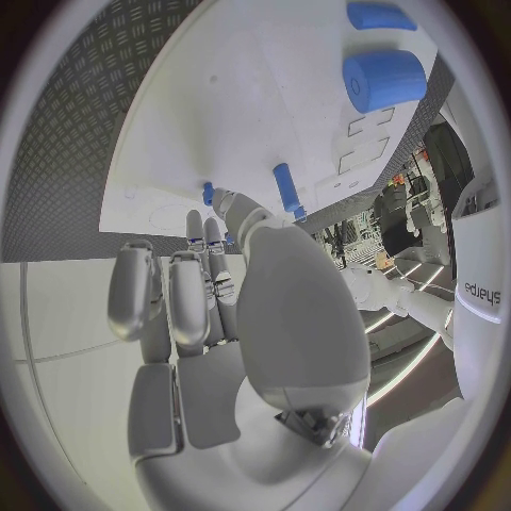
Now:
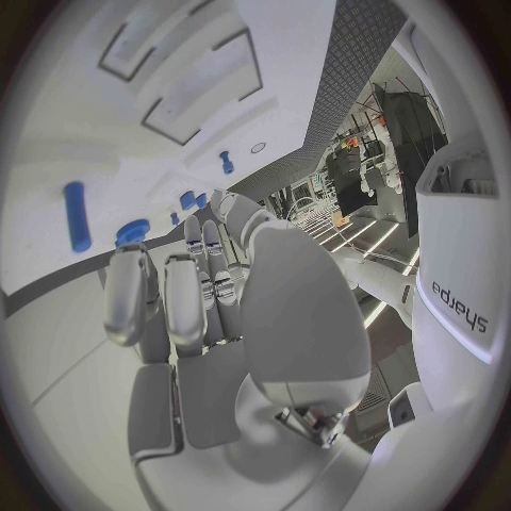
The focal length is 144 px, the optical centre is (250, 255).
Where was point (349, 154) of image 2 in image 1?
[396, 192]
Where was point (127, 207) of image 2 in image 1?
[263, 201]
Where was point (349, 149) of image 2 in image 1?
[396, 186]
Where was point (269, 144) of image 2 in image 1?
[358, 182]
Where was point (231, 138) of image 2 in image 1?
[346, 175]
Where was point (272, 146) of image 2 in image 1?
[358, 183]
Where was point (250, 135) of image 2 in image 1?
[354, 175]
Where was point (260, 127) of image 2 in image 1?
[360, 170]
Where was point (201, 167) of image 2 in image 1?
[320, 189]
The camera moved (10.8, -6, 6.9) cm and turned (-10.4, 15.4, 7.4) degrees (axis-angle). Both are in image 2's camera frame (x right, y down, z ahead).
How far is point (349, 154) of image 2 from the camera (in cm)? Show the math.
In image 1: (396, 192)
Lens distortion: too large to triangulate
Estimated depth ≈ 128.3 cm
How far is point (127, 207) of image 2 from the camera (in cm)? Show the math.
In image 1: (263, 201)
Lens distortion: too large to triangulate
Estimated depth ≈ 14.1 cm
